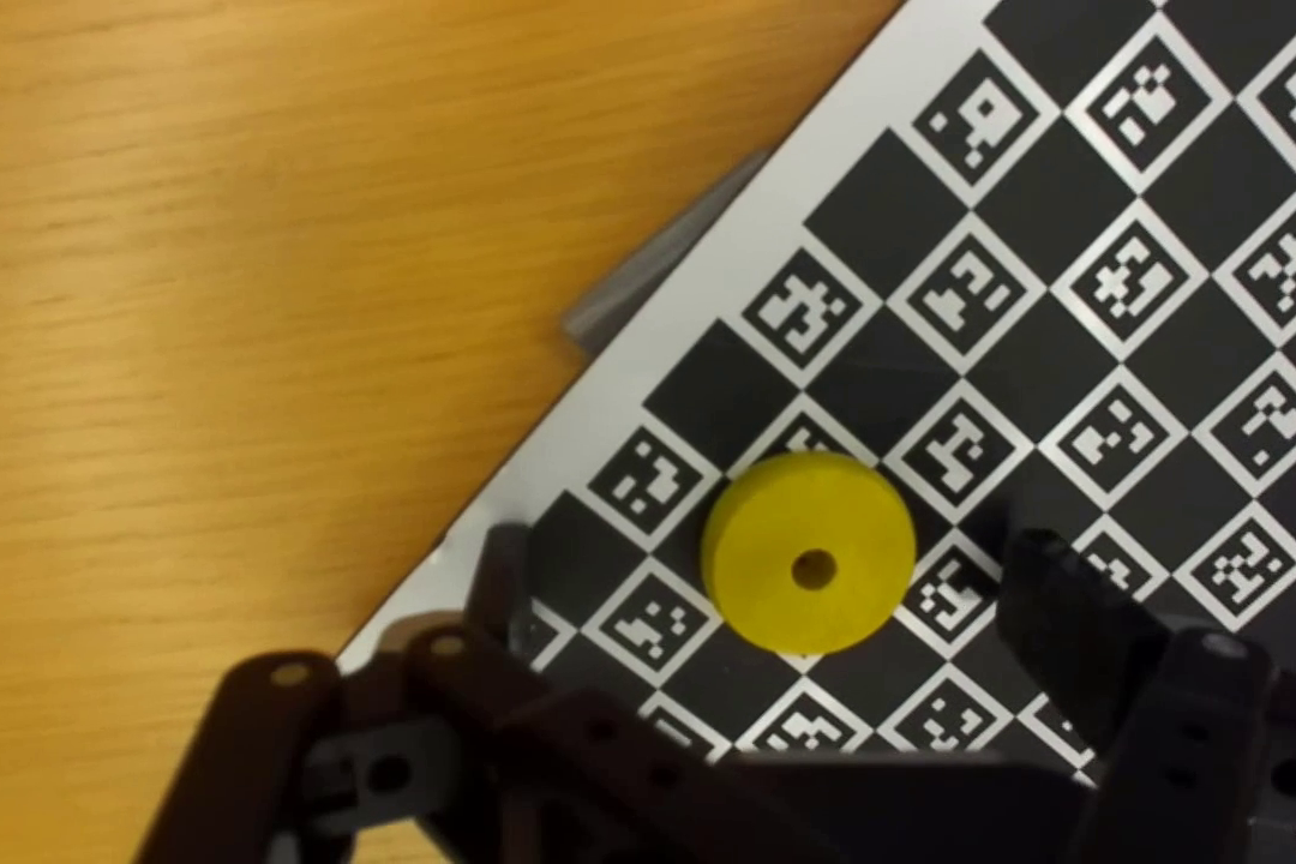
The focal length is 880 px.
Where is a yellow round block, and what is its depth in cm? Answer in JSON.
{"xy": [809, 511], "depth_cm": 15.0}
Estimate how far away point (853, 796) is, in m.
0.090
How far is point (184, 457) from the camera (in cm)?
17.6
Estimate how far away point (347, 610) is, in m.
0.185
